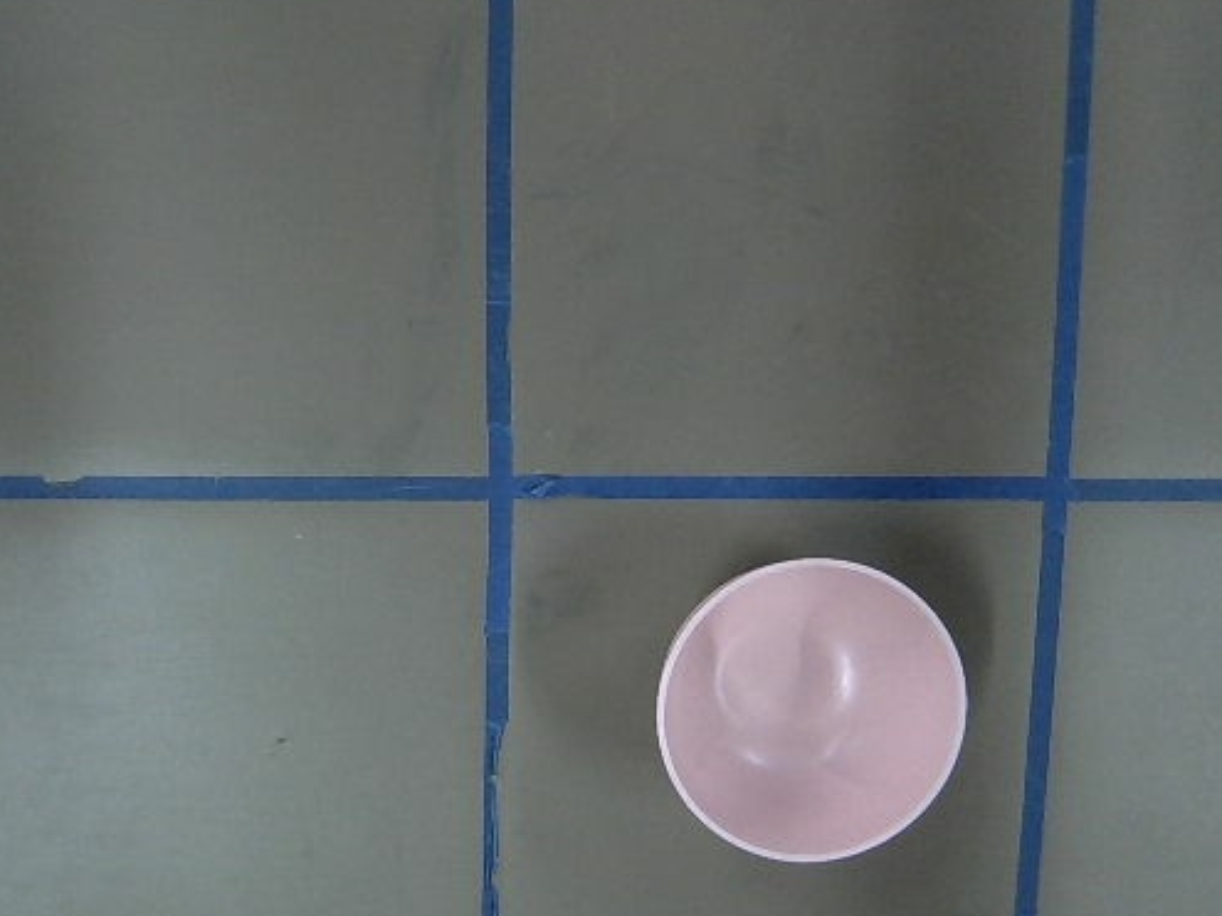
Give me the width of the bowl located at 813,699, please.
12.2 cm

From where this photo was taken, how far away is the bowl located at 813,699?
49.4 cm

